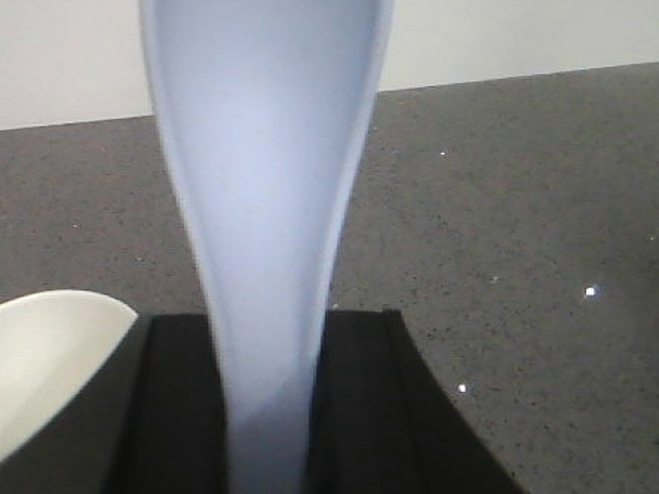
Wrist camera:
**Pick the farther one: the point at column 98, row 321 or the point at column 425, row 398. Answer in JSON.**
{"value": "point at column 98, row 321"}

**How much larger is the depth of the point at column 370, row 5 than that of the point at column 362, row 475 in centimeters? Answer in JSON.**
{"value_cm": 2}

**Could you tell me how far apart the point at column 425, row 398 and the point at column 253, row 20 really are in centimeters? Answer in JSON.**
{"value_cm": 6}

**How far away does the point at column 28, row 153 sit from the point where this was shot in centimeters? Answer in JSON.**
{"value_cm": 62}

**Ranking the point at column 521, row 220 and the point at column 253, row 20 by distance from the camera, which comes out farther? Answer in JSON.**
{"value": "point at column 521, row 220"}

